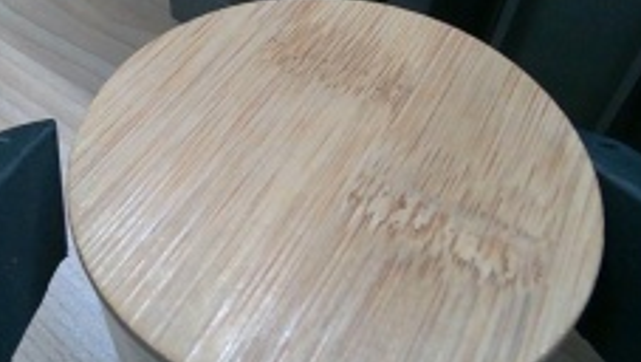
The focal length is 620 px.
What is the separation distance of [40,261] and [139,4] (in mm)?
146

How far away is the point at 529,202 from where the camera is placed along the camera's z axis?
0.200ft

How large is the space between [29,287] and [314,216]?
43 mm

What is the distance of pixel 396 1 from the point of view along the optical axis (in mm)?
131

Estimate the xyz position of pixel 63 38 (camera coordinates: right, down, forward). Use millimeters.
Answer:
(-84, -47, 190)

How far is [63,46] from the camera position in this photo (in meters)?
0.188

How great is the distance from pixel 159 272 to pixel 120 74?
0.088 feet

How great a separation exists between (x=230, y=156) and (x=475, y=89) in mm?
28

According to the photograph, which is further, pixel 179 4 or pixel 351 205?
pixel 179 4

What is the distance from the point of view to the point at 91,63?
0.602 feet

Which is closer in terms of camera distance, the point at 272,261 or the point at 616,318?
the point at 272,261

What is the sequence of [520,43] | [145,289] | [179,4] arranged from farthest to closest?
1. [179,4]
2. [520,43]
3. [145,289]

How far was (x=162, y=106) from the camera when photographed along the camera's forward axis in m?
0.066

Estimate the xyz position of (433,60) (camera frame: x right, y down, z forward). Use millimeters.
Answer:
(13, -14, 73)

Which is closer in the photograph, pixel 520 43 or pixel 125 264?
pixel 125 264

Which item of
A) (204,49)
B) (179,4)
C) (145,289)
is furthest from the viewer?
(179,4)

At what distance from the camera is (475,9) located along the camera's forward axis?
0.118 meters

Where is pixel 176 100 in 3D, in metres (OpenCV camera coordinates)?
(-0.016, -0.009, 0.066)

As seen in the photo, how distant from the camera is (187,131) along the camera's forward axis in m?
0.063

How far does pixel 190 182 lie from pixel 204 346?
0.055ft

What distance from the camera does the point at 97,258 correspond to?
5.3cm

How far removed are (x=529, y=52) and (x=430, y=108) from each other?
6.0cm

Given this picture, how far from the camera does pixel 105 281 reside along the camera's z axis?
5.2 centimetres
